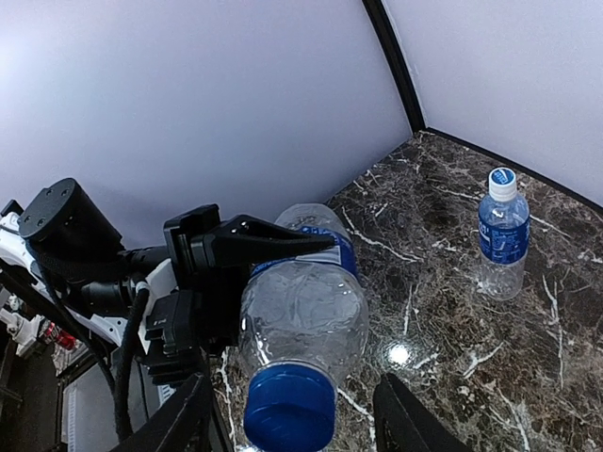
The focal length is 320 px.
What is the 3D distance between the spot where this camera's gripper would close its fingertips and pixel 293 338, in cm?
3.9

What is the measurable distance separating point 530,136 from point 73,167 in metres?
0.859

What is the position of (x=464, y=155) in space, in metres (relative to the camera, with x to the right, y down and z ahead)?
(0.366, -0.152, 0.614)

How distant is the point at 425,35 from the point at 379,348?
1.955 feet

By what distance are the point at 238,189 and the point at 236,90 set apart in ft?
0.689

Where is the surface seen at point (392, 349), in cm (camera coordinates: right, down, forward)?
(14.3, 17.6, 42.7)

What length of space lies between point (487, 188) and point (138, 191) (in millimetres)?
673

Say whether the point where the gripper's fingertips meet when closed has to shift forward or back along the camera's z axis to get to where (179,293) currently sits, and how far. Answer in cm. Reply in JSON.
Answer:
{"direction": "forward", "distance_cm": 6.6}

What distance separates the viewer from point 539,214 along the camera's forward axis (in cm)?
43.5

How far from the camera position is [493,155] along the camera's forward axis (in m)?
0.572

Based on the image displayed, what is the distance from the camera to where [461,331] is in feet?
1.287

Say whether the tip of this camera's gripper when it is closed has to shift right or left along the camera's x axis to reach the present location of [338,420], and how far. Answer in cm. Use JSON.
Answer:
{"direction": "right", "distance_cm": 6.3}

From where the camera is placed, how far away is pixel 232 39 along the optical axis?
0.532 meters

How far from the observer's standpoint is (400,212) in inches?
23.58

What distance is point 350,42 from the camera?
0.626 m

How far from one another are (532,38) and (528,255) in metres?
0.336

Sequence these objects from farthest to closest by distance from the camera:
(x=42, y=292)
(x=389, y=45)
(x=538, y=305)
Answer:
(x=389, y=45) > (x=42, y=292) > (x=538, y=305)

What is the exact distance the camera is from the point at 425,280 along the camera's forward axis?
476 millimetres

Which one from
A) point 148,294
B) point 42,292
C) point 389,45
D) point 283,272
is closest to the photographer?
point 148,294

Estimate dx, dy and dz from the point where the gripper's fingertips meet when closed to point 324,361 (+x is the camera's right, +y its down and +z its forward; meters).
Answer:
(0.012, 0.001, 0.027)

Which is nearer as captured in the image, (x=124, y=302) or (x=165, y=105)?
(x=124, y=302)

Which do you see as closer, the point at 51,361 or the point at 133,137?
the point at 133,137

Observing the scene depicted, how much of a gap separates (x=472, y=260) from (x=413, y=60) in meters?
0.469

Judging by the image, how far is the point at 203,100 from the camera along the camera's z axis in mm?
567

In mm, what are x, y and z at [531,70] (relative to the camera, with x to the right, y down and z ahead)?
(383, -251, 377)

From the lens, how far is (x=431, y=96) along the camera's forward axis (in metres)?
0.667

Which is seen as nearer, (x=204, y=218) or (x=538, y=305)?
(x=204, y=218)
